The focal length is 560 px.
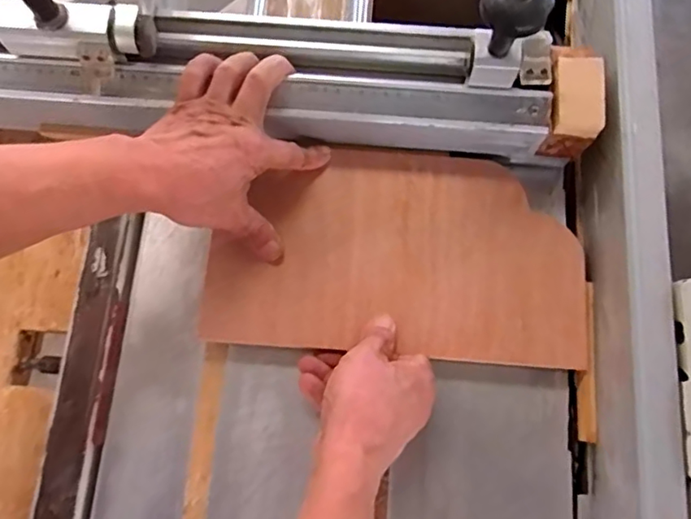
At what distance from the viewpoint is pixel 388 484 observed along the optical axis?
0.455m

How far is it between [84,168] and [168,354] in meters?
0.183

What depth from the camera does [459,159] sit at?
496mm

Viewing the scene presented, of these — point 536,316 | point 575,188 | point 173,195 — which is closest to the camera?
point 173,195

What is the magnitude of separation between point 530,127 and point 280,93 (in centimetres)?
20.8

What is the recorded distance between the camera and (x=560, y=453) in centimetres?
44.3

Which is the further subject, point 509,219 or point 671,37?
point 671,37

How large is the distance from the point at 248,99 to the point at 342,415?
250 mm

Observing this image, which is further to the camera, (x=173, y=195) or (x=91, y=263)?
(x=91, y=263)

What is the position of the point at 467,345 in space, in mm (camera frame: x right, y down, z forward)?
(99, 70, 454)

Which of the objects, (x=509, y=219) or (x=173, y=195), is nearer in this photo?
(x=173, y=195)

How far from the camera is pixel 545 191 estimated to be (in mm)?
513

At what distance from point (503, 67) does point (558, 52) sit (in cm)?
7.3

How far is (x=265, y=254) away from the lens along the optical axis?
1.534ft

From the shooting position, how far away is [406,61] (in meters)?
0.473

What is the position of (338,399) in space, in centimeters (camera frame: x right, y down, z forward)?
(-0.5, 9.5, 37.9)

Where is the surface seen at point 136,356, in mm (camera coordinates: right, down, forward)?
(-178, 83, 476)

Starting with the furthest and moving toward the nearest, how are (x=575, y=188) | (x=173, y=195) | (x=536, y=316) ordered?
(x=575, y=188) > (x=536, y=316) > (x=173, y=195)

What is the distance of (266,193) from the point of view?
19.18 inches

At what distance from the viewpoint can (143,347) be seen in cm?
47.7

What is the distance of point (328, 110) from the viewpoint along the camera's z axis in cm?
46.3

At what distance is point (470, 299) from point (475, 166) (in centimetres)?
12.1

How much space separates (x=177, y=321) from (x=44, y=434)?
0.142m
